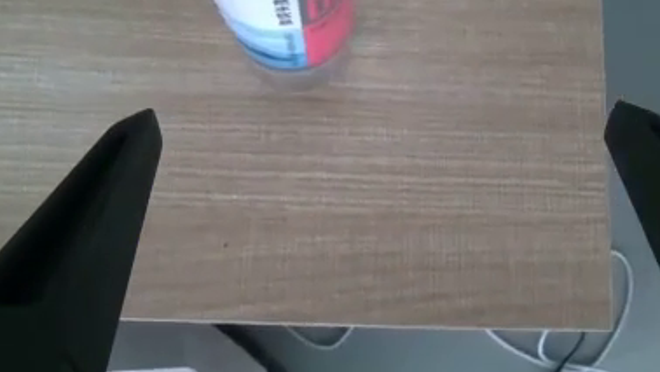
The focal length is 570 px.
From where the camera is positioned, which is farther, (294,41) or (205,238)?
(205,238)

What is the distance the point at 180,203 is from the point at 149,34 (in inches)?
3.82

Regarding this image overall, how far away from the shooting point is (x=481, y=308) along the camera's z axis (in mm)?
320

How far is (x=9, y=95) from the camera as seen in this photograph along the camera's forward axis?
309mm

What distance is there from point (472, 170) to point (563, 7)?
109mm

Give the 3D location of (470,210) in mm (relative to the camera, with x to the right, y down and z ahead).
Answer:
(78, 13, 319)

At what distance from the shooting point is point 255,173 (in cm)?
31.3

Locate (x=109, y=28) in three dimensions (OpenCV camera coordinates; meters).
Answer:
(-0.124, -0.088, 0.315)

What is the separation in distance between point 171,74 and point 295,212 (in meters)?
0.103

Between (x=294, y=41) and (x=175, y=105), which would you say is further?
(x=175, y=105)

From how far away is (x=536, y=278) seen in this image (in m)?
0.319

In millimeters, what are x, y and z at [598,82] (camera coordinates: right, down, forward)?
(152, -59, 319)

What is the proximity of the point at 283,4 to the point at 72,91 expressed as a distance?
0.175 meters

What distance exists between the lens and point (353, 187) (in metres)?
0.316

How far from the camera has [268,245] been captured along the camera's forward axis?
1.024 ft

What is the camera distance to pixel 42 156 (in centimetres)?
30.7

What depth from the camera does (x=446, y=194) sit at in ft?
1.047

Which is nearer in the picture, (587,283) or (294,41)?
(294,41)

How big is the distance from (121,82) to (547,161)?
0.789ft

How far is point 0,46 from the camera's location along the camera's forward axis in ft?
1.025

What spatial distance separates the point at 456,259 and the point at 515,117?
0.086m
